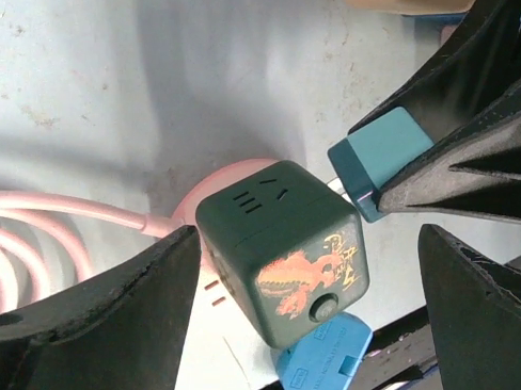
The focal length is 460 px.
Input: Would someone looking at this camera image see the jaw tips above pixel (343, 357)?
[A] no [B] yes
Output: [B]
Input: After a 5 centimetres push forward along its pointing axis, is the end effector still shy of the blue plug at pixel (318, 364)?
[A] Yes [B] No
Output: [B]
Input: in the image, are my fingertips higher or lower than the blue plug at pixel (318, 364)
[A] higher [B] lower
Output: [A]
